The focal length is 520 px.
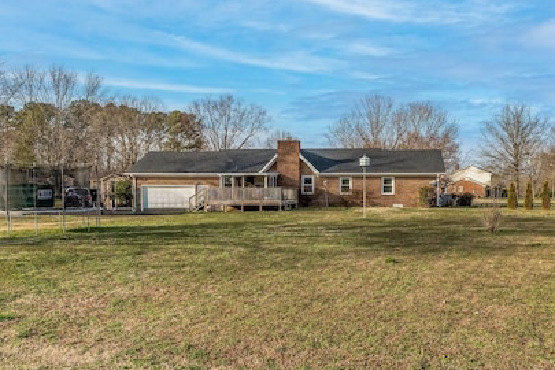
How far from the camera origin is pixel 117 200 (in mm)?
36452

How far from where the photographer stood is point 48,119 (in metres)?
49.6

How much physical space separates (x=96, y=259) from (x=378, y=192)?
2492cm

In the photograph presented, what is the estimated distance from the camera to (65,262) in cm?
988

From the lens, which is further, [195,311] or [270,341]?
[195,311]

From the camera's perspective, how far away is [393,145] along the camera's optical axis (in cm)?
5681

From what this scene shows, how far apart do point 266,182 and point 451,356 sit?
28.9m

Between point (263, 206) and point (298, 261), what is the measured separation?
69.2ft

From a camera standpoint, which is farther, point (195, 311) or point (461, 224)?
point (461, 224)

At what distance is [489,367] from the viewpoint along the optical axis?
13.4 feet

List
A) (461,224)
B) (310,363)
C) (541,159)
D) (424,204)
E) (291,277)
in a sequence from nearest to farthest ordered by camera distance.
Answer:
(310,363) → (291,277) → (461,224) → (424,204) → (541,159)

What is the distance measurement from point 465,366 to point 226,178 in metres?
30.1

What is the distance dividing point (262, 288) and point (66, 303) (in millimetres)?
2501

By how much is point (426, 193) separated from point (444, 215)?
8.06 metres

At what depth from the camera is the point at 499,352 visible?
4.40 metres

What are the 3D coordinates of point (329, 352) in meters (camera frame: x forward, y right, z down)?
(4.61, 0.47, 1.51)

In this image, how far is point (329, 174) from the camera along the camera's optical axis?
33.2 meters

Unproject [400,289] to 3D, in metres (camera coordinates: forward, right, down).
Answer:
(7.04, 1.71, 1.45)

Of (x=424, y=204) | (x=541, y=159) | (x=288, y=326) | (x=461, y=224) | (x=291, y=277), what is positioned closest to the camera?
(x=288, y=326)

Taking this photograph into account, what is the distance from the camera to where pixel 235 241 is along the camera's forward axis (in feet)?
43.2

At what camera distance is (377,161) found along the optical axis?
34.6 m

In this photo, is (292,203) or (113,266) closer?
(113,266)

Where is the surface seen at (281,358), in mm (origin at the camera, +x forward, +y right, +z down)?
(4529, 40, 1518)
